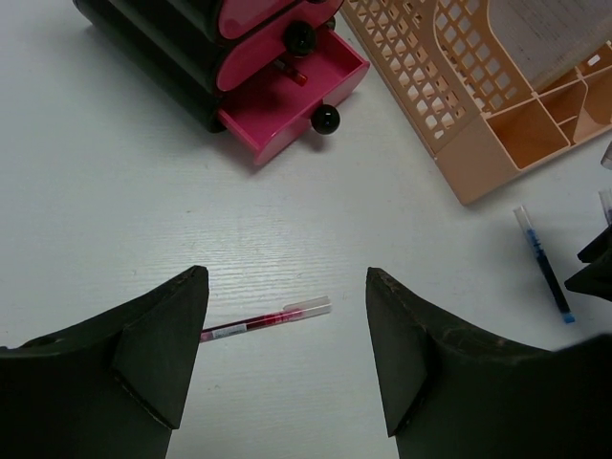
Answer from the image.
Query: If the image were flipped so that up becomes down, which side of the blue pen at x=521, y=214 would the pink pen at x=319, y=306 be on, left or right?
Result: Left
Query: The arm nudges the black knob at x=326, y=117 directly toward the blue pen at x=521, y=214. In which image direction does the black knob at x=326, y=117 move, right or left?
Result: Right
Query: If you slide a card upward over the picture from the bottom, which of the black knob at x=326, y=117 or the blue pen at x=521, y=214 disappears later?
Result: The black knob
